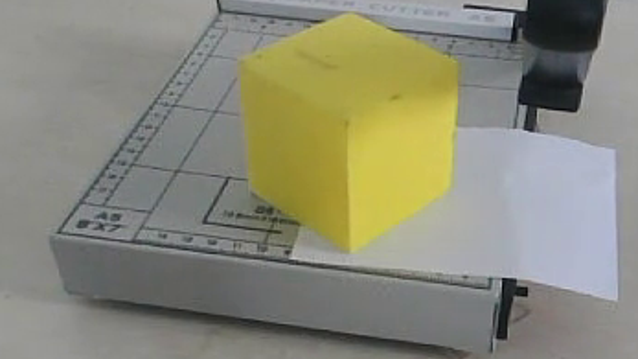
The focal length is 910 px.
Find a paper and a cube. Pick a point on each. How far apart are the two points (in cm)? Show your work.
Paper: pixel (528, 205), depth ≈ 38.1 cm
Cube: pixel (348, 104), depth ≈ 32.2 cm
Difference in the image plane ≈ 7.7 cm
Depth difference = 38.1 - 32.2 = 5.9 cm
Total distance = sqrt(difference in the image plane^2 + depth difference^2) = sqrt(7.7^2 + 5.9^2) = 9.7 cm
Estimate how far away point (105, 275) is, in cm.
36.6
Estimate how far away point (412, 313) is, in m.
0.351
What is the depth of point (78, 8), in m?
0.587
